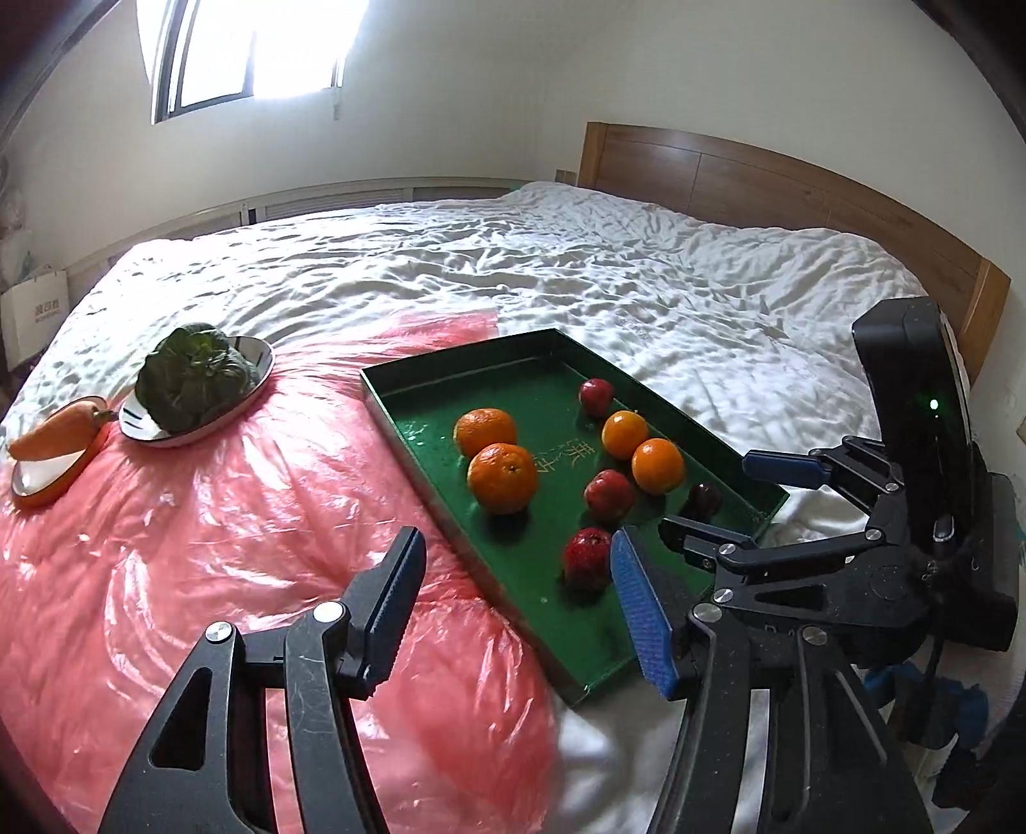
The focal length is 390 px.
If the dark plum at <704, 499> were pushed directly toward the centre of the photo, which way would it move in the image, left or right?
left

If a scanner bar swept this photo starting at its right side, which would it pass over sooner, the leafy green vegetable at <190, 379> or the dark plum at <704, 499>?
the dark plum

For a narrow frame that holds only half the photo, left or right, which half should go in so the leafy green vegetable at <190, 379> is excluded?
right

